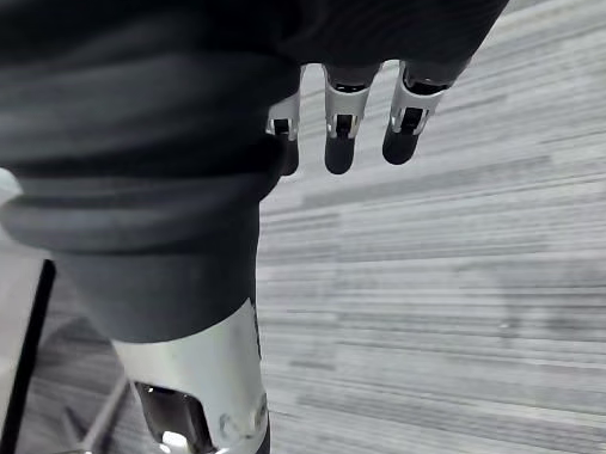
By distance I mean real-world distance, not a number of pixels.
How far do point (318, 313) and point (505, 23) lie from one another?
0.61 metres

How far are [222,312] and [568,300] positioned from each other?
56.0 cm

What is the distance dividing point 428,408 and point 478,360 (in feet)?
0.33

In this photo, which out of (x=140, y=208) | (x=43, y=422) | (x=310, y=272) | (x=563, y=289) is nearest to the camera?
(x=140, y=208)

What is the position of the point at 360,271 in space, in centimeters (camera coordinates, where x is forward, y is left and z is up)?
(65.0, -10.3, -8.1)

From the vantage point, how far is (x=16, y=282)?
1.10m

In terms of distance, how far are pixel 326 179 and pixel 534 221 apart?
0.37 meters

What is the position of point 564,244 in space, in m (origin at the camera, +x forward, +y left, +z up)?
(0.503, -0.360, -0.024)

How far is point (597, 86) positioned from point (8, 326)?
1514 millimetres

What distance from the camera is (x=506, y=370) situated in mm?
494

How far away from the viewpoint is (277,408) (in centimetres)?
65.6

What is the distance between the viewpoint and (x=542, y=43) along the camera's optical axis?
1.957 feet

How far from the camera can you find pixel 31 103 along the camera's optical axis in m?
0.05

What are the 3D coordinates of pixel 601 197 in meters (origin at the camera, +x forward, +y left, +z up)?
(0.496, -0.405, 0.040)

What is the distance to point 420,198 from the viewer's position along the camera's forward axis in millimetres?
630

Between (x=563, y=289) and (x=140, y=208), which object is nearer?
(x=140, y=208)

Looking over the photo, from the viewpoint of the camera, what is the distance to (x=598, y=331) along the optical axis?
0.46 m

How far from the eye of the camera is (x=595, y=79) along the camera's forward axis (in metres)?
0.54

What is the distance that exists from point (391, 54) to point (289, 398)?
0.68 m

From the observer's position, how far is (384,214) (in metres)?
0.66

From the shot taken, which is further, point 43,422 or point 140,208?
point 43,422

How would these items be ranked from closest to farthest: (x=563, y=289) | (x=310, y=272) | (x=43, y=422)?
1. (x=563, y=289)
2. (x=310, y=272)
3. (x=43, y=422)

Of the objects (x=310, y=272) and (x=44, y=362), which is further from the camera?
(x=44, y=362)
